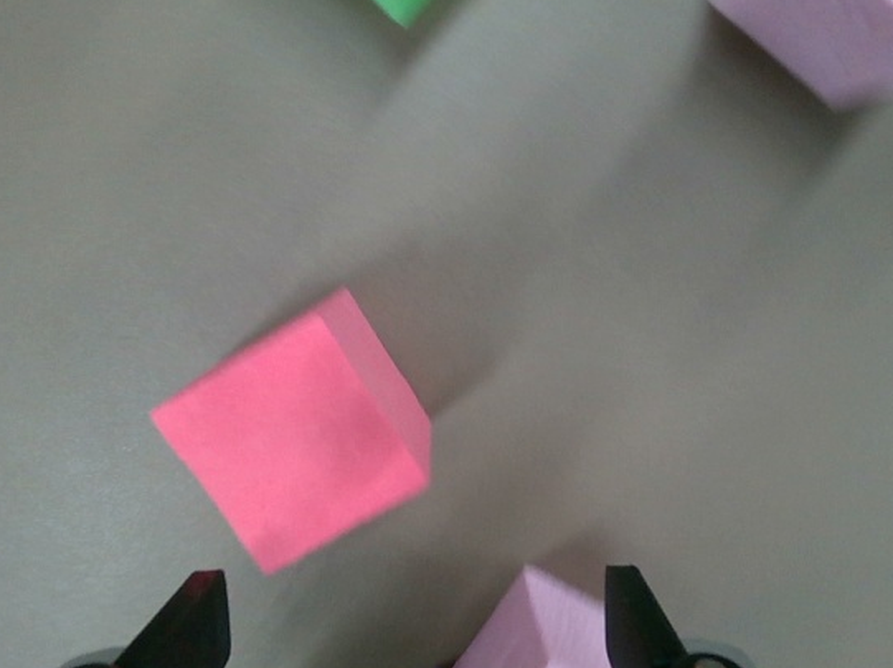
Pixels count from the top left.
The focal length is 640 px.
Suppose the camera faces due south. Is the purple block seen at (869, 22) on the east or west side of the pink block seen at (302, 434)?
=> west
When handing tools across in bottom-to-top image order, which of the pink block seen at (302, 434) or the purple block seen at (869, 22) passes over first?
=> the pink block
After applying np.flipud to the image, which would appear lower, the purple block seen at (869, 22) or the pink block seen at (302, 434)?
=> the purple block
